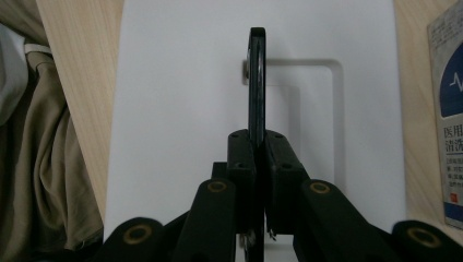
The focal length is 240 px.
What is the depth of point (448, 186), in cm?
15.1
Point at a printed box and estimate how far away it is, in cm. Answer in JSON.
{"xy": [450, 109], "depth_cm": 14.7}
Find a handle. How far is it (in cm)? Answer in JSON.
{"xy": [257, 82], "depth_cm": 9.4}
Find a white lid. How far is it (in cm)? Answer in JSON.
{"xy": [179, 109], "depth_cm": 15.9}
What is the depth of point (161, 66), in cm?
16.1
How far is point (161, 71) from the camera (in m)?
0.161
